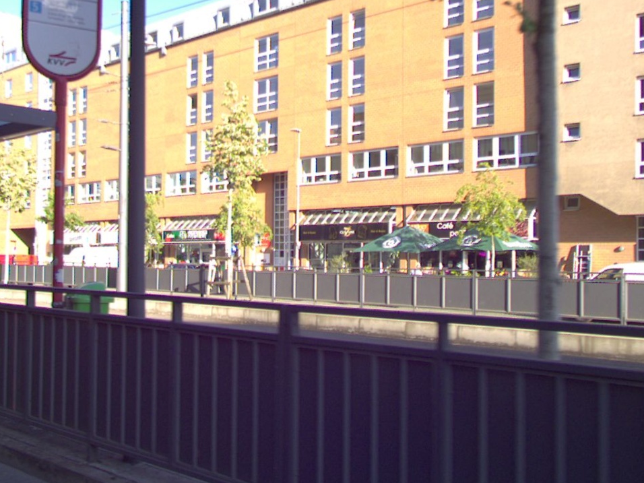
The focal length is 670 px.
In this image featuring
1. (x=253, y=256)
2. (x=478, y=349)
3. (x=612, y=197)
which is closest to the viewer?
(x=478, y=349)

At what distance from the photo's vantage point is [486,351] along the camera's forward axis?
37.0 feet

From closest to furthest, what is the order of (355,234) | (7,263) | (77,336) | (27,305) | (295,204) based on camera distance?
(77,336), (27,305), (7,263), (355,234), (295,204)

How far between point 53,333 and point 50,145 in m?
9.43

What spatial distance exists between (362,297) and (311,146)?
88.3 feet

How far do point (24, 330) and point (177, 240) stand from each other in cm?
3514

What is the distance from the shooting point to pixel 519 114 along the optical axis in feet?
114

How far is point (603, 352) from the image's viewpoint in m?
10.6

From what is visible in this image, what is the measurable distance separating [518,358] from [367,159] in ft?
99.1

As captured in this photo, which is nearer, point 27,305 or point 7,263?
point 27,305

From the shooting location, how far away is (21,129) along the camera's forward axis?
296 inches

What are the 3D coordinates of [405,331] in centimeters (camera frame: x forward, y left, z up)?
(1249, -150, -159)

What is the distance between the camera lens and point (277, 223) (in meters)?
45.5

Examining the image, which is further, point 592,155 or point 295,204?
point 295,204

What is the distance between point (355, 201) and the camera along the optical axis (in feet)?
132

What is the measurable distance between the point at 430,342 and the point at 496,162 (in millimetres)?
25013

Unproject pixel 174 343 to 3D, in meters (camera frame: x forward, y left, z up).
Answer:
(11.66, 2.60, -1.76)

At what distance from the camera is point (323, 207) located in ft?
136

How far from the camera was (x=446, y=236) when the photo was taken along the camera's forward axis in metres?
36.3

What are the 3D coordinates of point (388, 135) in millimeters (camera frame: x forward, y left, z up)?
(39092, -3698, 5914)

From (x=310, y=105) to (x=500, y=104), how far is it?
12.1 m

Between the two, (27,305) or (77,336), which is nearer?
(77,336)

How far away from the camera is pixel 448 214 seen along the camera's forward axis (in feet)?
122
